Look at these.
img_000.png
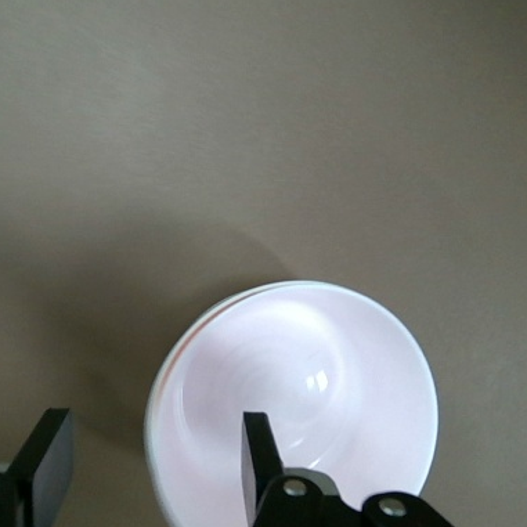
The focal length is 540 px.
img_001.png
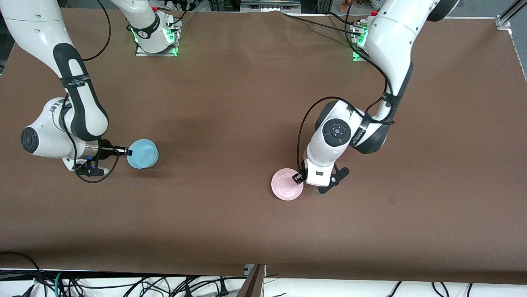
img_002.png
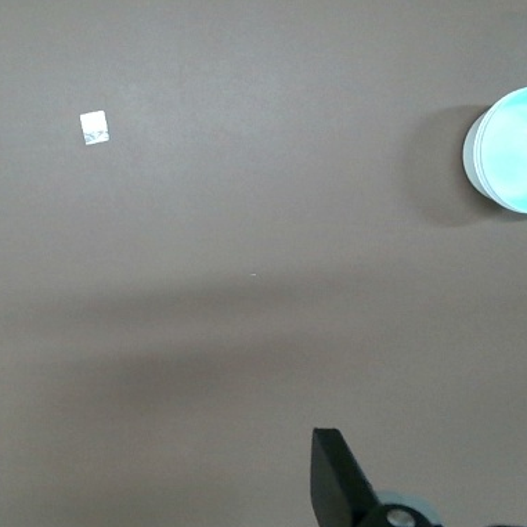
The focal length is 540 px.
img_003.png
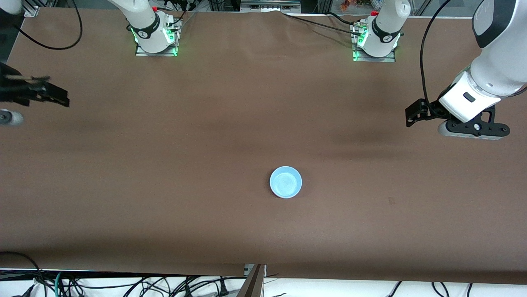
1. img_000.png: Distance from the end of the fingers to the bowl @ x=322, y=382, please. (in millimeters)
111 mm
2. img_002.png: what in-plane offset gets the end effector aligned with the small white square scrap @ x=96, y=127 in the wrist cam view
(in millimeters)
83 mm left, 136 mm up
